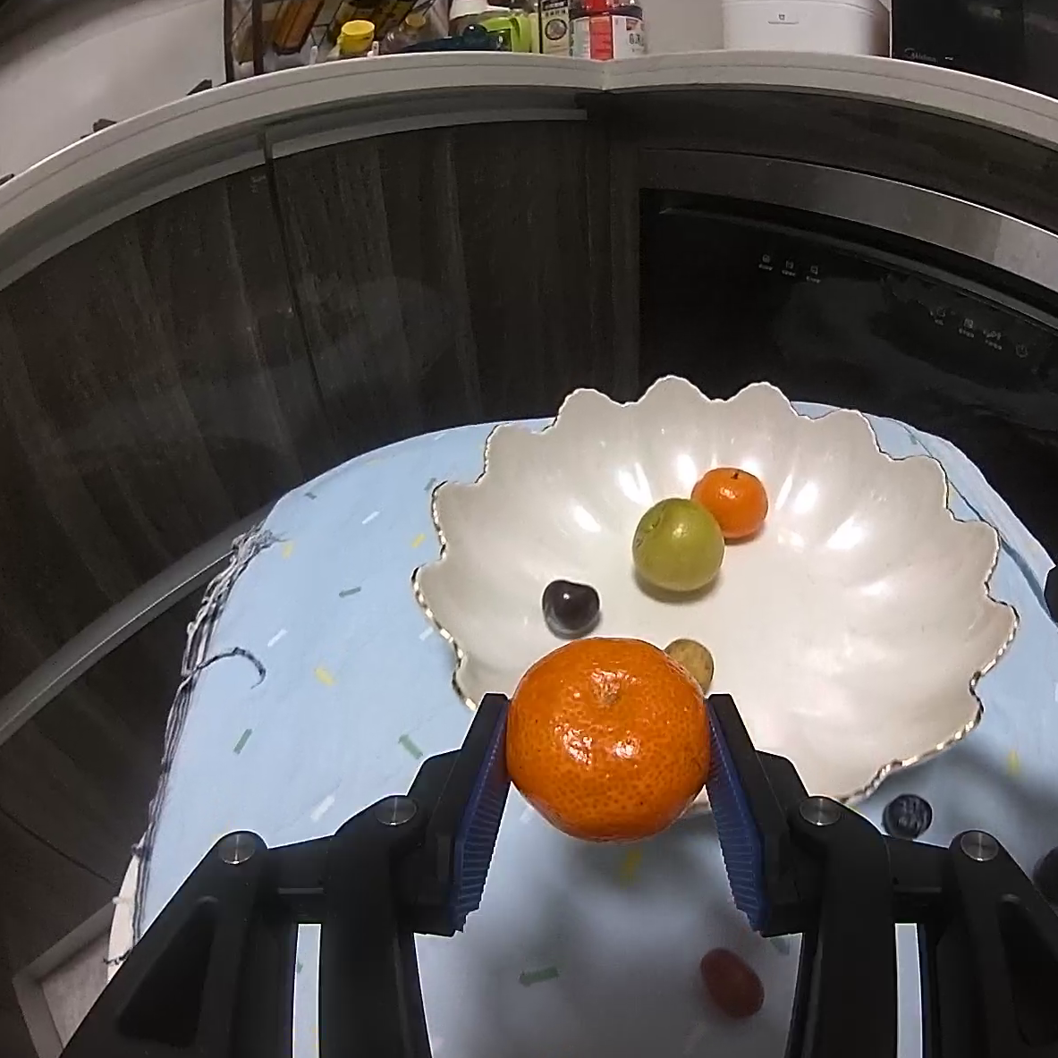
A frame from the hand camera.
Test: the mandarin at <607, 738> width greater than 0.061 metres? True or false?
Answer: False
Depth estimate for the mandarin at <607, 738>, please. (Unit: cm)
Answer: Approximately 10 centimetres.
